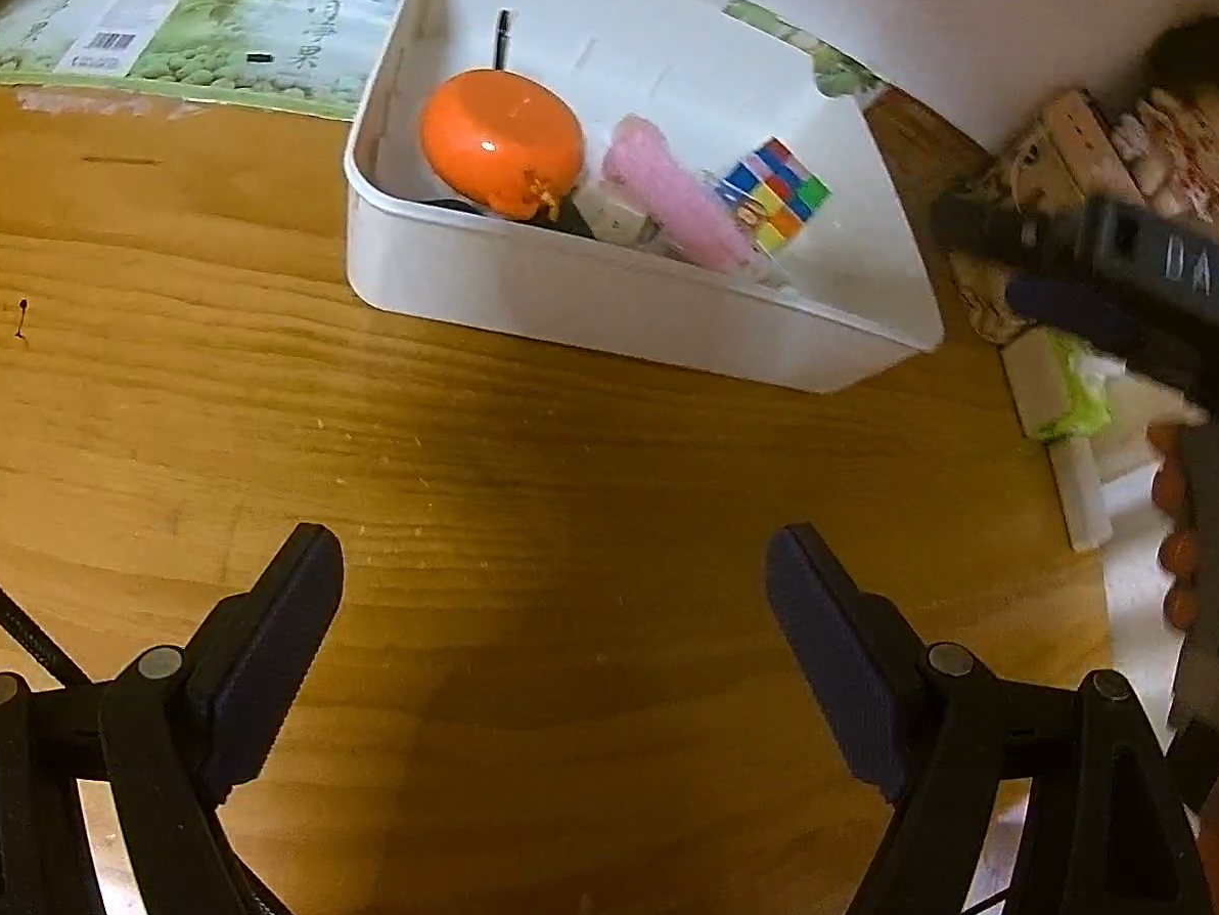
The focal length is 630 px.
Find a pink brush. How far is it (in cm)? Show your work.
Pixel: (639, 162)
Edges: (614, 135), (745, 266)
Size in the image = √((745 - 614)² + (266 - 135)²) = 185 px
Real size ≈ 8.8 cm
Depth = focal length × real size / size in the image = 630 × 8.8 / 185 = 30.0 cm
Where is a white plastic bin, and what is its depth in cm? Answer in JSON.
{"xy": [623, 46], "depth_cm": 38.8}
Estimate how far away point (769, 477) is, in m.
0.316
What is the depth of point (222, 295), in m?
0.252
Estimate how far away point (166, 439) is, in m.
0.218
